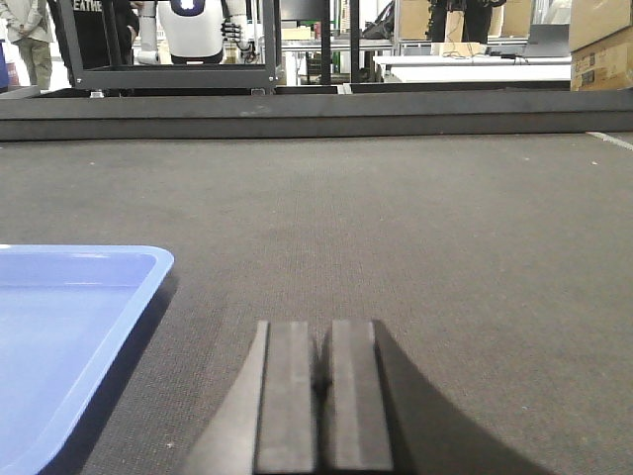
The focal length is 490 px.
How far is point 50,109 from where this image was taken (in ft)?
3.119

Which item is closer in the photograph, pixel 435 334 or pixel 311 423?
pixel 311 423

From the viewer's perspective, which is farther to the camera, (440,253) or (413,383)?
(440,253)

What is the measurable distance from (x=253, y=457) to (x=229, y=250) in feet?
1.463

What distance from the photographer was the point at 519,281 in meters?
0.440

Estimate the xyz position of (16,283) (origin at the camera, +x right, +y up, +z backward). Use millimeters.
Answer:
(-261, -54, -430)

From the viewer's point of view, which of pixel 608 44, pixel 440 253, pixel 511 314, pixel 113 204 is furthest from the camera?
pixel 608 44

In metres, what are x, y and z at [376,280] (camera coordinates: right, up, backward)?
(0.055, -0.054, -0.449)

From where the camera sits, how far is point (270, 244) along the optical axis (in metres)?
0.527

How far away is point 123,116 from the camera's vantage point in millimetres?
950

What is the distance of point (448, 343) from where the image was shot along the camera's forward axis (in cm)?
35.7

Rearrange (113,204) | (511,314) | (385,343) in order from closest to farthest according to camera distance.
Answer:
(385,343)
(511,314)
(113,204)

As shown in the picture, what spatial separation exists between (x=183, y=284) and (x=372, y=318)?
0.175m

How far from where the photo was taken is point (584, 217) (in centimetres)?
57.4

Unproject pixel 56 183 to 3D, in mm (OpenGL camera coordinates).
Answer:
(-385, 56, -732)

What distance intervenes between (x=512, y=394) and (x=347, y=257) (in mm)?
219

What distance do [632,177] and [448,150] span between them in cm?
27.4

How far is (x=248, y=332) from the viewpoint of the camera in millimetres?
376

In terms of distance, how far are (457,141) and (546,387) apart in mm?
652

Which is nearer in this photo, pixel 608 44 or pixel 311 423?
pixel 311 423

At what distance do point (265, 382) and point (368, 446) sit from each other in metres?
0.023

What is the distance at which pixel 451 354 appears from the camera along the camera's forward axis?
345mm

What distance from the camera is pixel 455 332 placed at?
14.57 inches
